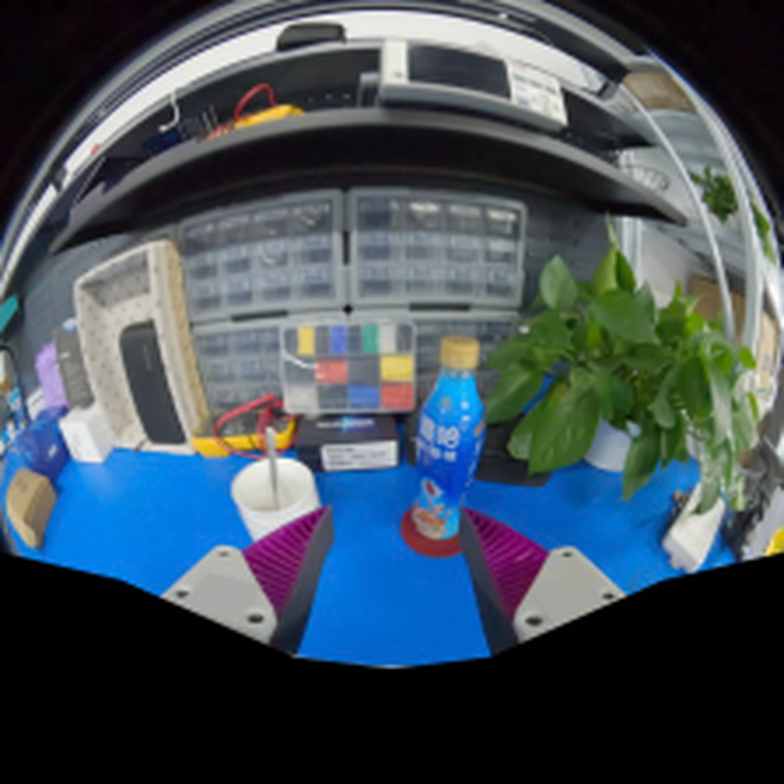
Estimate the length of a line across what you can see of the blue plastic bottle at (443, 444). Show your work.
Actual size ≈ 5.5 cm
Edges: (416, 440), (478, 451)
Size in pixels = √((478 - 416)² + (451 - 440)²) = 63 px
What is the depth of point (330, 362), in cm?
43.0
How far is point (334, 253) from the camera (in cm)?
40.6
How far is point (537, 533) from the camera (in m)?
0.31
